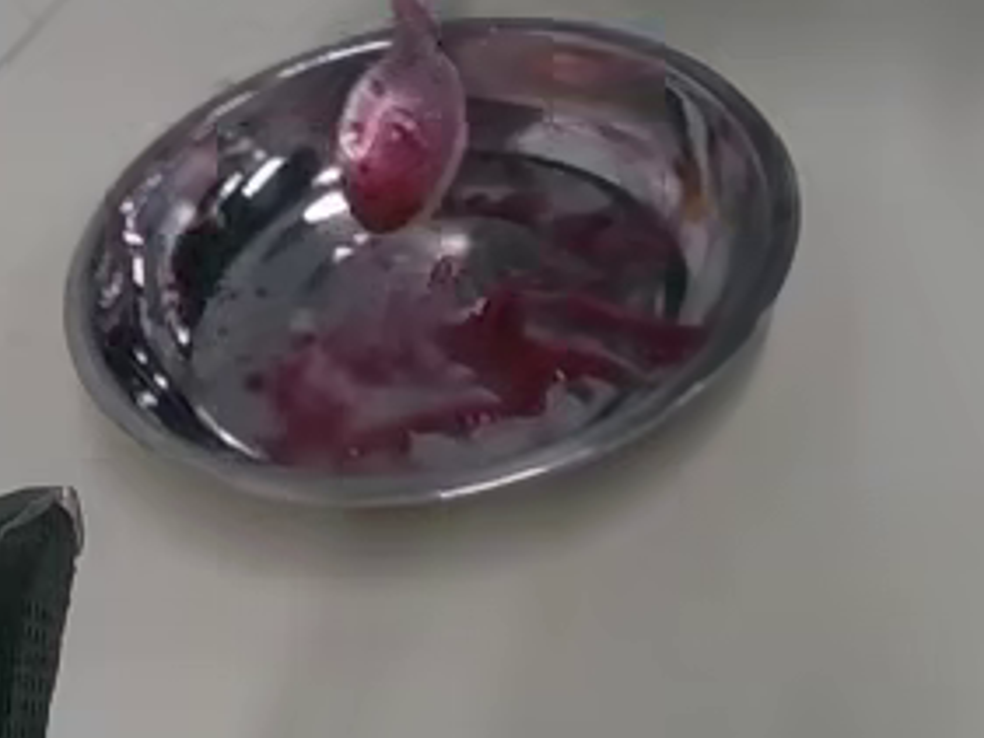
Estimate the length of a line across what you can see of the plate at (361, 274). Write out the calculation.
True size ~ 13.6 cm
Opposite edges: (69, 315), (798, 214)
Size in the image = sqrt((798 - 69)**2 + (315 - 214)**2) = 736 px
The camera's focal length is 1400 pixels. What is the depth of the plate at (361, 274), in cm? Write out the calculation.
Depth = focal length * true size / size in the image = 1400 * 13.6 / 736 = 25.9 cm
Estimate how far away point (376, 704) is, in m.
0.220
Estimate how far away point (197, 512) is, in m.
0.255
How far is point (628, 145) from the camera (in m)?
0.280
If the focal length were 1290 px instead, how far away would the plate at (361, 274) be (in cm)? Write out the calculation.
Depth = focal length * true size / size in the image = 1290 * 13.6 / 736 = 23.8 cm
